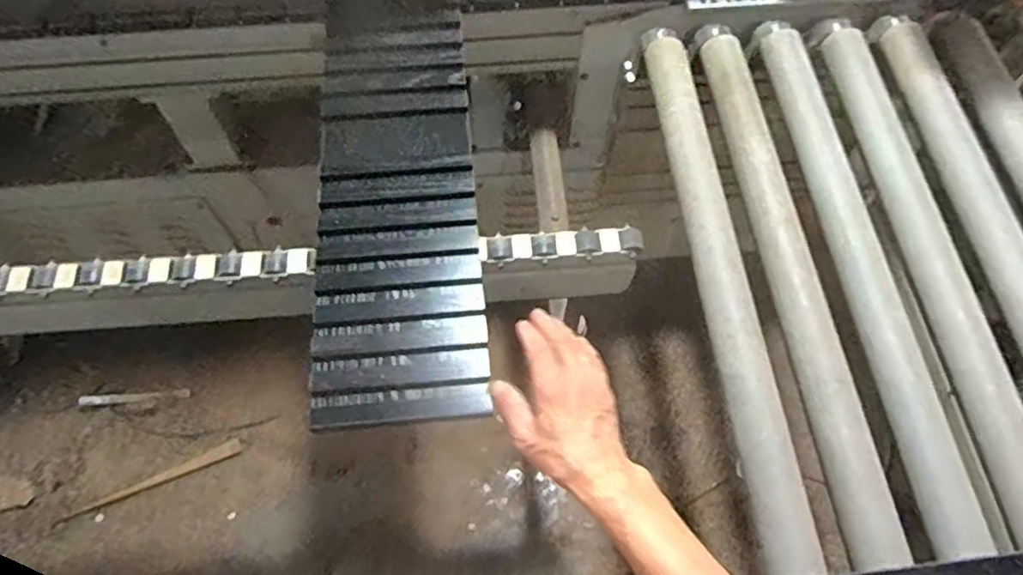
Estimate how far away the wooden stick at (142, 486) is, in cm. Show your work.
Edges: (53, 525), (240, 440)
Real span ≈ 47.1 cm
Apparent span = √((240 − 53)² + (525 − 440)²) = 205 px
Focal length ≈ 650 px
Distance = focal length × real span ÷ apparent span = 650 × 47.1 ÷ 205 = 149.3 cm
